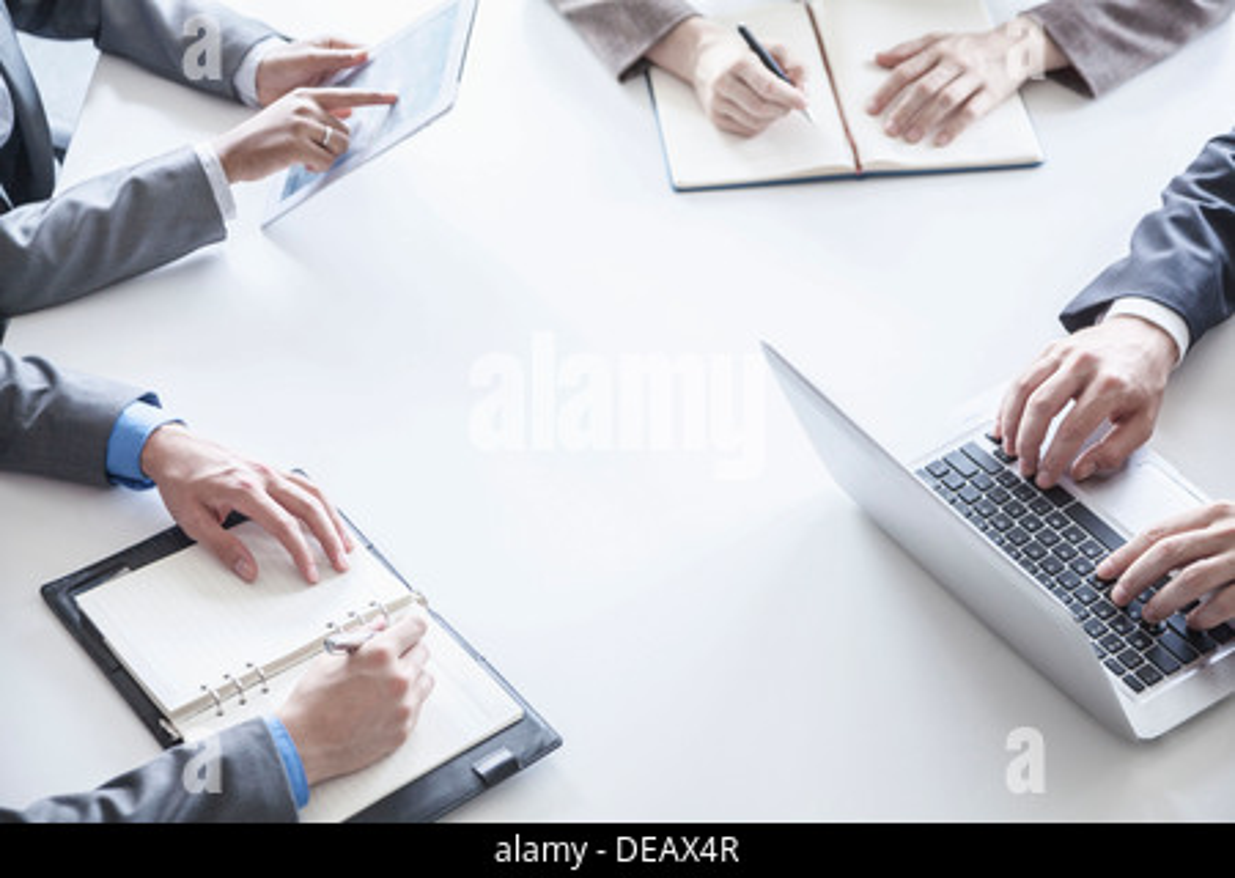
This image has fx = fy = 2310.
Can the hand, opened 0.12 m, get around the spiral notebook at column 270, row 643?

nope

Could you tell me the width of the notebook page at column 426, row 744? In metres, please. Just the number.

0.13

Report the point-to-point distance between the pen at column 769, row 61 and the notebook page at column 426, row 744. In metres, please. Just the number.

0.82

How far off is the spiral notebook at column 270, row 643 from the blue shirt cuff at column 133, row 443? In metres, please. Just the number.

0.22

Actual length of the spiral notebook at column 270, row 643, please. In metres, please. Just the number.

0.39

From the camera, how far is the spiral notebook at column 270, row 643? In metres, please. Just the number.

1.73

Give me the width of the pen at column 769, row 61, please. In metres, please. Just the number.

0.01

